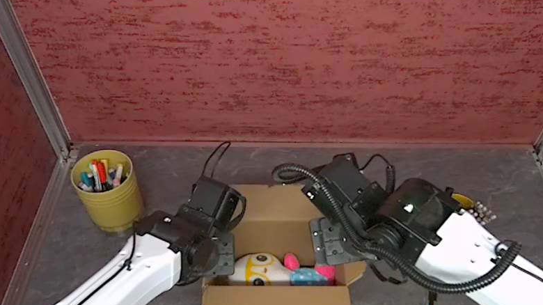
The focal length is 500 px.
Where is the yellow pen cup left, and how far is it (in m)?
(106, 180), 1.007 m
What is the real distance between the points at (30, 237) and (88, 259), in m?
0.190
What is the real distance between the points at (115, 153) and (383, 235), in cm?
67.3
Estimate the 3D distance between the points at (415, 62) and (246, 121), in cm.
40.6
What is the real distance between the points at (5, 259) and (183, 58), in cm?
55.6
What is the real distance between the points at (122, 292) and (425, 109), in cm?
88.0
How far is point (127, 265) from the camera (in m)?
0.547
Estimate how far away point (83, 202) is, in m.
0.985
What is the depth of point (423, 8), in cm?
97.5
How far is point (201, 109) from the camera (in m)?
1.175
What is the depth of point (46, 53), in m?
1.065
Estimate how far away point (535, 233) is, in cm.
108.0
